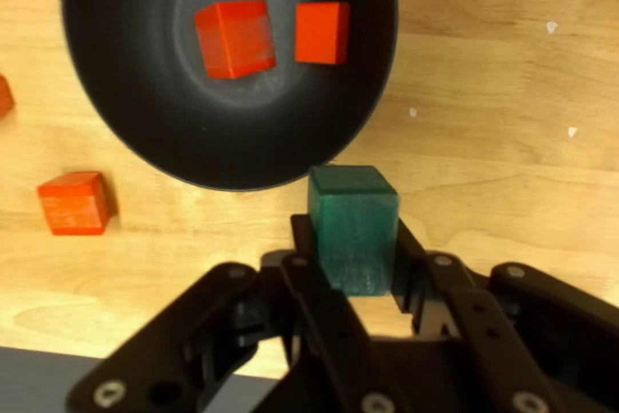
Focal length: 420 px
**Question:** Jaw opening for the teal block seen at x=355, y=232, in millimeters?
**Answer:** The real-world width of the teal block seen at x=355, y=232 is close to 29 millimeters.

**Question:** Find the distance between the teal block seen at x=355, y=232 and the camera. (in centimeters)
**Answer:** Seen from the camera, the teal block seen at x=355, y=232 lies at a depth of 14.2 centimeters.

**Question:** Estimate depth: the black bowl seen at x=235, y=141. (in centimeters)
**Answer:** The black bowl seen at x=235, y=141 sits 28.3 centimeters from the camera.

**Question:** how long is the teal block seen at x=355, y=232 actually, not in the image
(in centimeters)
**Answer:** In the real world, the longest dimension of the teal block seen at x=355, y=232 is about 5.0 centimeters.

